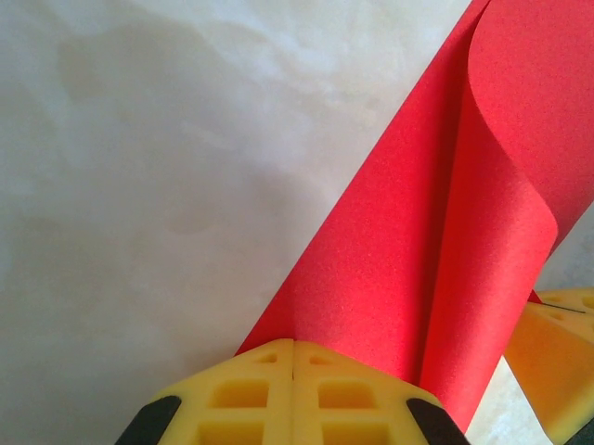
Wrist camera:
What's the camera depth reading for the spot at pixel [552, 126] (mm)? No need to be exact.
=> 111 mm.
What's the camera depth reading for the spot at pixel [491, 183] (mm)? No need to be exact.
=> 86 mm.
What's the camera depth reading for the spot at pixel [510, 349] (mm)? No need to be exact.
=> 123 mm.
What's the camera depth reading for the spot at pixel [190, 274] (mm)? No need to be exact.
=> 75 mm.
What's the camera depth reading for the spot at pixel [371, 392] (mm)? No need to be exact.
=> 68 mm.
What's the camera depth reading for the spot at pixel [540, 108] (mm)? No need to be exact.
=> 106 mm.
Checking: how far is the spot at pixel [218, 277] from my camera right now (mm)? No need to be exact.
=> 78 mm.
In the actual world, the spot at pixel [371, 392] is how far from the spot at pixel [218, 277] (mm)? No need to be exact.
=> 38 mm.
